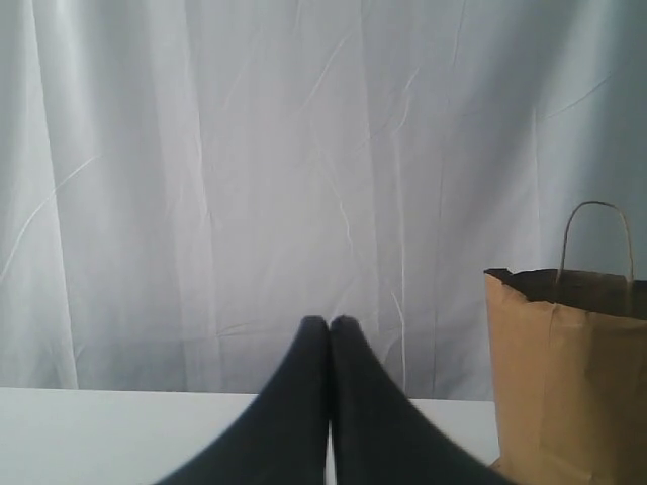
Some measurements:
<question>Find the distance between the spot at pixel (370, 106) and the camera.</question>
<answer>76.8 centimetres</answer>
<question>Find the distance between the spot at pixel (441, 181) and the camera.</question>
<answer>79.1 centimetres</answer>
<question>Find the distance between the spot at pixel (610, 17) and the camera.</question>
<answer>71.1 centimetres</answer>
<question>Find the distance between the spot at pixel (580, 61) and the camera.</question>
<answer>72.9 centimetres</answer>
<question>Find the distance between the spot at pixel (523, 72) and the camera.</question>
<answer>74.2 centimetres</answer>
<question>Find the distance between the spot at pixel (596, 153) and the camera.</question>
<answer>76.0 centimetres</answer>
